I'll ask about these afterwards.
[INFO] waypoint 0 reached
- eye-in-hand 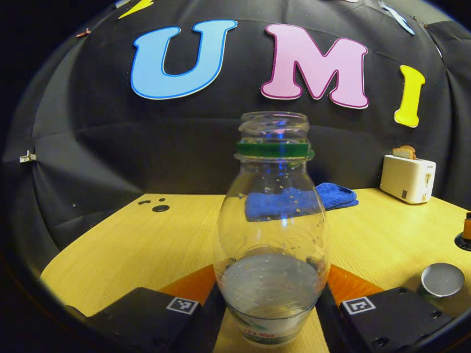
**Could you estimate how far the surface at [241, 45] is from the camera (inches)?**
14.4 inches.

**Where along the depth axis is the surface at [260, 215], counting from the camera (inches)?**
2.9 inches.

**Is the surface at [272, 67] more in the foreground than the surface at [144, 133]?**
Yes.

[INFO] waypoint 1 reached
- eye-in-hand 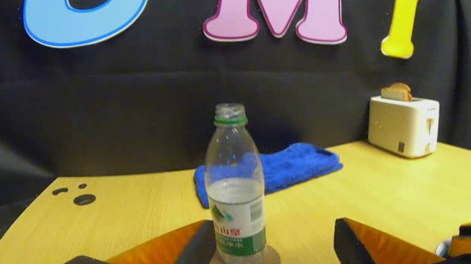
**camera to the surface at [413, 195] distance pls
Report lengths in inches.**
14.0 inches.

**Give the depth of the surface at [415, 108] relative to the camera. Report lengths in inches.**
18.5 inches.

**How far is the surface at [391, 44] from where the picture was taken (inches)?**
22.0 inches.

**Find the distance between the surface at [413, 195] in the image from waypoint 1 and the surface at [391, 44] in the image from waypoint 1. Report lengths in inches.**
19.3 inches.

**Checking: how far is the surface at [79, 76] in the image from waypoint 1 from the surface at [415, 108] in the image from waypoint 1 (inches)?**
30.4 inches.

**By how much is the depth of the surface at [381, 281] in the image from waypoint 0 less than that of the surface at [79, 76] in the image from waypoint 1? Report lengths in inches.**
11.3 inches.

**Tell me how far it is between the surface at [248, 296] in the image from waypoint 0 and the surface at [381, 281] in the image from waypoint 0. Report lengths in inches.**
9.0 inches.

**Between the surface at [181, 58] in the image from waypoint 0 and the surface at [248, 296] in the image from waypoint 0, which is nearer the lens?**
The surface at [248, 296] in the image from waypoint 0.

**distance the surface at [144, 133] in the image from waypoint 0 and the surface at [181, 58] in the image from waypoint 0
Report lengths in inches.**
10.2 inches.

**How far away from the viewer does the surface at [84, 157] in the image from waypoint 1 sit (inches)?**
20.0 inches.

